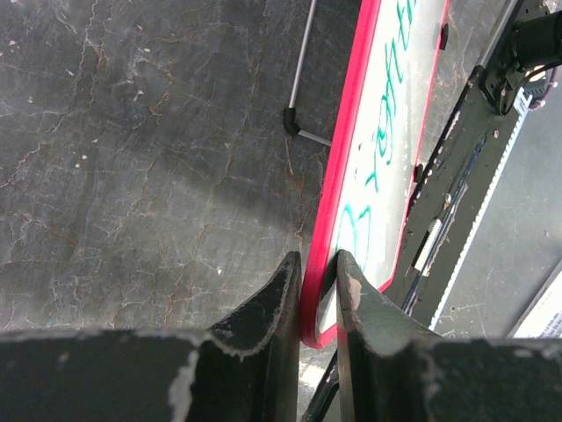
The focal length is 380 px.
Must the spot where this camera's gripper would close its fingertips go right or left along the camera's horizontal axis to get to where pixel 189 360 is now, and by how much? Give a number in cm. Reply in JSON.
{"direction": "left", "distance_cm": 2.3}

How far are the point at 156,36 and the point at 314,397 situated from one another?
1.182 ft

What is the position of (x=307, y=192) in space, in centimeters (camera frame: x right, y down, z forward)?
(2.7, -1.7, 36.6)

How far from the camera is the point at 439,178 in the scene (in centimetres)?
45.4

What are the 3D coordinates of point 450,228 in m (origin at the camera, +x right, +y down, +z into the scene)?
(0.218, 0.022, 0.467)

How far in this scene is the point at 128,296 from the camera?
11.78 inches

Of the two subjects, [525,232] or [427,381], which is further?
[525,232]

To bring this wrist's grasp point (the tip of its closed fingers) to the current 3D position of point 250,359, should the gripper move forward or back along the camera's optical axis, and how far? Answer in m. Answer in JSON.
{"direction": "back", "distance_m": 0.103}

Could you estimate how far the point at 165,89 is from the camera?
299 millimetres

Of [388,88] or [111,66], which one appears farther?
[111,66]

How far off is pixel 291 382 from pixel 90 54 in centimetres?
26.9

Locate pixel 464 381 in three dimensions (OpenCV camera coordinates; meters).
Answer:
(0.015, 0.014, 0.030)

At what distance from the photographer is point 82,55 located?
10.76 inches

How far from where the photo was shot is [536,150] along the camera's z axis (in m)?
0.558

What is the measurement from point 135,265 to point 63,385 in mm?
282

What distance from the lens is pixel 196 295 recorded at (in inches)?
12.72

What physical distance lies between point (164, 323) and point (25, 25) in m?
0.225

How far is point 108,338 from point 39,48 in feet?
0.950

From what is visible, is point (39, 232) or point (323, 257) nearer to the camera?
point (323, 257)

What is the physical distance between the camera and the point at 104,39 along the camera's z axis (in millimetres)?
279

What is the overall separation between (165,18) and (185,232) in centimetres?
16.3

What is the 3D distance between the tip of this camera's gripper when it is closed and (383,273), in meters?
0.121

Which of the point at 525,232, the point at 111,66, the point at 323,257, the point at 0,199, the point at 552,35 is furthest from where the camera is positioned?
the point at 525,232

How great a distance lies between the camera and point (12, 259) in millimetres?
265

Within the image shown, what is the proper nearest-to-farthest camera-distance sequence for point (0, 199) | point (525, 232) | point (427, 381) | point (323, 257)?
point (427, 381)
point (323, 257)
point (0, 199)
point (525, 232)

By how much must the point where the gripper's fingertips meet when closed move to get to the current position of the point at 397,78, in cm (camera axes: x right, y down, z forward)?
(4.5, -8.7, 4.0)

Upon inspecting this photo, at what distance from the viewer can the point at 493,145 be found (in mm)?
500
